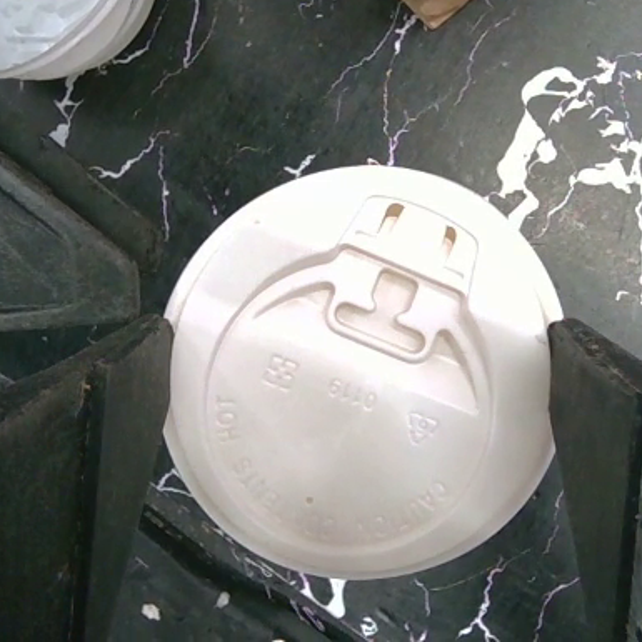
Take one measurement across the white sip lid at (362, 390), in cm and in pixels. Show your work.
Real span ≈ 8.4 cm
Endpoints: (360, 578), (366, 167)
Apparent span = √((366 − 360)² + (578 − 167)²) = 411 px
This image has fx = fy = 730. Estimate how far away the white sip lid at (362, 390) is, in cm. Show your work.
Depth = focal length × real span / apparent span = 730 × 8.4 / 411 = 14.9 cm
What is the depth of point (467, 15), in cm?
27.1
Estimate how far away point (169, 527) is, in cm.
27.8
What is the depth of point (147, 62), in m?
0.29
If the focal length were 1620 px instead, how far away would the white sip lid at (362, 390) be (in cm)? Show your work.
Depth = focal length × real span / apparent span = 1620 × 8.4 / 411 = 33.1 cm
